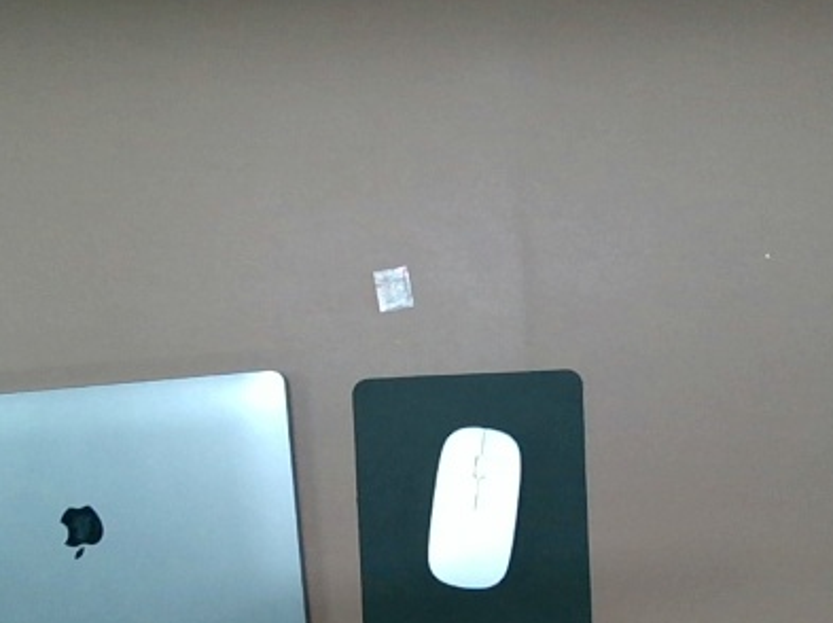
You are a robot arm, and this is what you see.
### Looking at a see-through print of this image from the printed side, is the white mouse to the right or left of the silver laptop?
A: right
B: left
A

### A guess about which side of the white mouse the silver laptop is on turned out incorrect. Which side was guessed, right or left?
A: right
B: left
A

### If told to leave out the narrower object, which of the white mouse or the silver laptop would you keep?
A: the white mouse
B: the silver laptop
B

### Placing ten identical items end to end, which would make the shorter row: ten of the silver laptop or the white mouse?
A: the silver laptop
B: the white mouse
B

